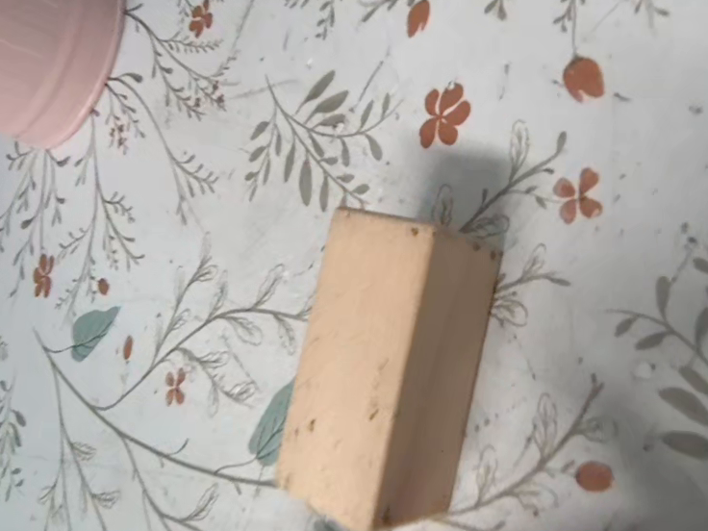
Q: Depth to pixel (192, 50), please.
A: 10.0 inches
B: 17.3 inches
A: A: 10.0 inches
Q: Which of pixel (276, 76) and pixel (612, 155) is the camera farther from?
A: pixel (612, 155)
B: pixel (276, 76)
A: B: pixel (276, 76)
Q: Can you tell if pixel (324, 33) is more than 3 inches away from the camera?
A: No
B: Yes
A: B: Yes
Q: Determine whether pixel (703, 290) or pixel (340, 264) is closer to the camera.
A: pixel (340, 264)
B: pixel (703, 290)
A: B: pixel (703, 290)
Q: Please tell me the depth of pixel (119, 320) as seen from the camera.
A: 6.5 inches
B: 10.0 inches
A: B: 10.0 inches
